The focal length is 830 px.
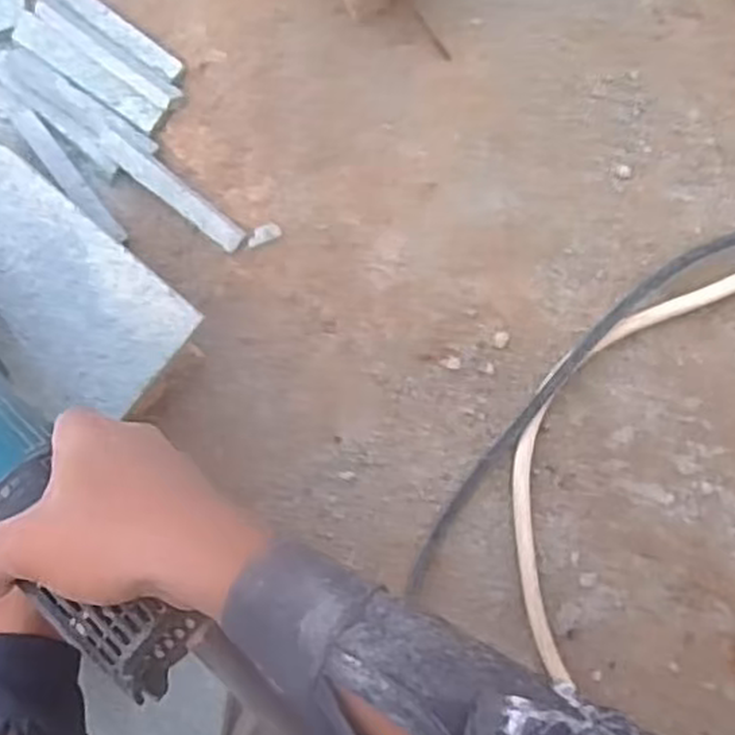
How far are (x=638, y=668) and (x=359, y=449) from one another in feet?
0.64

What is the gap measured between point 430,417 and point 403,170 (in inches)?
5.53

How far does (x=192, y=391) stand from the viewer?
48.6 cm

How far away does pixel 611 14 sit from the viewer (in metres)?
0.50

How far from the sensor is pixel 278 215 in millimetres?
491

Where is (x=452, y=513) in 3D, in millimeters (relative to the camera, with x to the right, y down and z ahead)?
(45, 85, 480)

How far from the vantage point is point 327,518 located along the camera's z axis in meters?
0.48

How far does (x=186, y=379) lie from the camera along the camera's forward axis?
48.5 cm

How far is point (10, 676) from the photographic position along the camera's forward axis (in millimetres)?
369

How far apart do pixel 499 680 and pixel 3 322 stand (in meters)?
0.33

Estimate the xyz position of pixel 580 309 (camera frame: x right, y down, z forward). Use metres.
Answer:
(0.112, -0.029, 0.487)

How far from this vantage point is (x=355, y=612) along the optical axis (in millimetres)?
258

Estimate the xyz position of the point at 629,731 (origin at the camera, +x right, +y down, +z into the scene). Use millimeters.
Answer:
(75, 108, 251)

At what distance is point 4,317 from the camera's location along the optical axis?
0.44 metres

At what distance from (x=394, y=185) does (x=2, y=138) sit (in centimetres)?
23.8

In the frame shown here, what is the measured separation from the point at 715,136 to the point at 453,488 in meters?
0.23

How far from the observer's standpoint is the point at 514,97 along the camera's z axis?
0.49 meters

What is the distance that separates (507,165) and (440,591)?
241 millimetres
